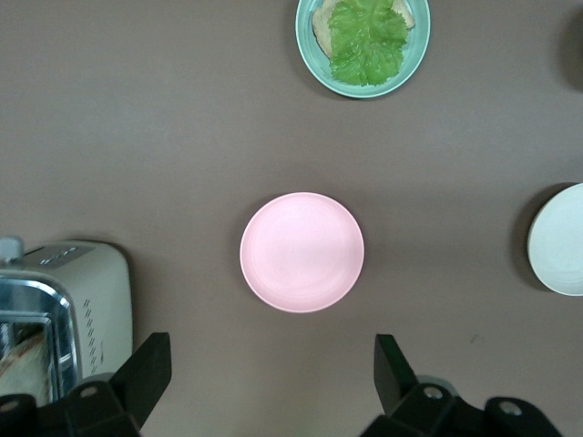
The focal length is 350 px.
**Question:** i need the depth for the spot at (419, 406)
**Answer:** about 9.8 centimeters

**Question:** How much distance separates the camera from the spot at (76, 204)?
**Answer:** about 54.4 centimeters

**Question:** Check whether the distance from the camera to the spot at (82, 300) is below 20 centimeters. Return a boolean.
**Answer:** false

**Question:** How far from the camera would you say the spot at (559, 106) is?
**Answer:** about 56.7 centimeters

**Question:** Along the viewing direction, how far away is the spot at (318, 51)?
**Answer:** about 51.6 centimeters

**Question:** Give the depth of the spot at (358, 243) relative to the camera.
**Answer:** about 56.8 centimeters

